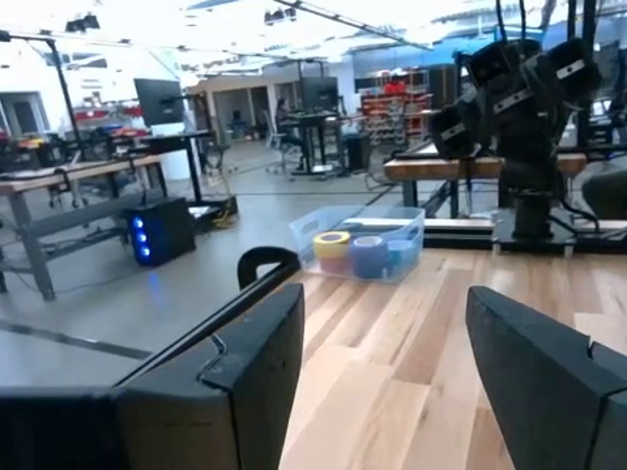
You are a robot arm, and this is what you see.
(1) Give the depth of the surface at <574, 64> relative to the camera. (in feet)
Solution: around 1.5 feet
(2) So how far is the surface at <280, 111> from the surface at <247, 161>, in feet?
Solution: around 2.5 feet
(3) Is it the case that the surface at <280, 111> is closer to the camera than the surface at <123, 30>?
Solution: no
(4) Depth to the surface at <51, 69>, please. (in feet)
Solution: around 14.5 feet
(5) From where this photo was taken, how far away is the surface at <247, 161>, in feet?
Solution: around 18.4 feet
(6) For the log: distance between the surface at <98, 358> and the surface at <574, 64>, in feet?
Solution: around 8.0 feet
